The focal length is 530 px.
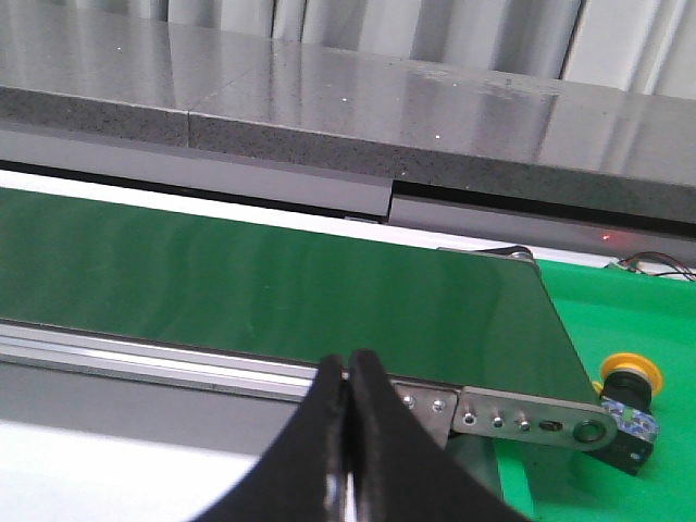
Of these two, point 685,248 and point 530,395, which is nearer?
point 530,395

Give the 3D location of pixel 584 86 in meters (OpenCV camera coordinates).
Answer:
(0.469, -0.316, 1.054)

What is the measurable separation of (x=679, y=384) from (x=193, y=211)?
0.469 meters

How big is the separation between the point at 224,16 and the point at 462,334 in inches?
37.57

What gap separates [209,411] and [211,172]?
0.323 meters

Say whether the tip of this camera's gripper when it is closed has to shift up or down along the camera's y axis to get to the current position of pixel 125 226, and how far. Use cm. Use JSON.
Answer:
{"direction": "up", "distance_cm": 4.7}

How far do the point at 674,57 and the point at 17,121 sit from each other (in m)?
1.134

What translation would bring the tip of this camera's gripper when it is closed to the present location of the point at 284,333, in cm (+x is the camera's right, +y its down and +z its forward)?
(-3.6, 1.5, 18.0)

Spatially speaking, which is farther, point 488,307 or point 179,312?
point 488,307

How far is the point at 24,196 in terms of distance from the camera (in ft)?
1.319

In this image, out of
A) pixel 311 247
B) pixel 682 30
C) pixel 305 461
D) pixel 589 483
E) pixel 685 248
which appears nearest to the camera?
pixel 305 461

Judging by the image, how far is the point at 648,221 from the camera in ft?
1.927

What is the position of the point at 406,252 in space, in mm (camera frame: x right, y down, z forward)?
(46, 3, 398)

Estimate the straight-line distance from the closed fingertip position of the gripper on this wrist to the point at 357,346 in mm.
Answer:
180

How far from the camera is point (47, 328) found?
0.278 metres

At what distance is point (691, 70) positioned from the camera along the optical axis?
3.513 ft

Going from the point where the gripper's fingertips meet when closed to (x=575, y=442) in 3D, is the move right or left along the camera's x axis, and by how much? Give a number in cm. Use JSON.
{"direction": "right", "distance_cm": 11.7}

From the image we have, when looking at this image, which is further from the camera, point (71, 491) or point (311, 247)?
point (311, 247)

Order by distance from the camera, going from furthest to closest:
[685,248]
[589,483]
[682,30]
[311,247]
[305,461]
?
[682,30] > [685,248] > [311,247] > [589,483] > [305,461]

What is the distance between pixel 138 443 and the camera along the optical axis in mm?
305

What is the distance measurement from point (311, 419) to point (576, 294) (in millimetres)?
463

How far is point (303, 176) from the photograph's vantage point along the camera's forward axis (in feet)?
1.924

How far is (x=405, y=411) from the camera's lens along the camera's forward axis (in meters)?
0.088

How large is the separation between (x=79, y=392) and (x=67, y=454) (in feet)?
0.143

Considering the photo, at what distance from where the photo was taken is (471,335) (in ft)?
1.040

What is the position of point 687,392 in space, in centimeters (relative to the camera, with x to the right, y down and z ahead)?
(26.3, 11.0, 41.4)

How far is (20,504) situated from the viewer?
265 mm
